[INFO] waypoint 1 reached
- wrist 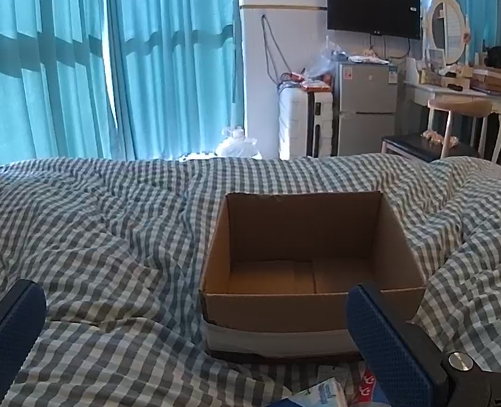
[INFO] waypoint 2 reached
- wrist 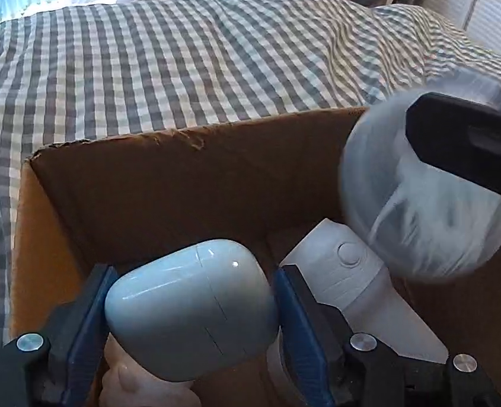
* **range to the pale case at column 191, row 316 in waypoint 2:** 91 mm
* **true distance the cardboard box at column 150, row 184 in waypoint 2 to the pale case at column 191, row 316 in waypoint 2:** 85 mm
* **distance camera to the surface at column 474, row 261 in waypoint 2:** 103 mm
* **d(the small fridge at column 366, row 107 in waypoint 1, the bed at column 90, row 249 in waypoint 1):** 2048 mm
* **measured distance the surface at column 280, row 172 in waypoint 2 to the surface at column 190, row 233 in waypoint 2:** 62 mm
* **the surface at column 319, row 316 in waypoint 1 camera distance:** 332 mm
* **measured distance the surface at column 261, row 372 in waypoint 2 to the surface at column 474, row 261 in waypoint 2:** 133 mm
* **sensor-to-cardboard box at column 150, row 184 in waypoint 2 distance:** 161 mm
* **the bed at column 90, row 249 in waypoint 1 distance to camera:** 436 mm
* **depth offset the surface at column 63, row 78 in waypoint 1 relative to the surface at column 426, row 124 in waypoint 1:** -736 mm
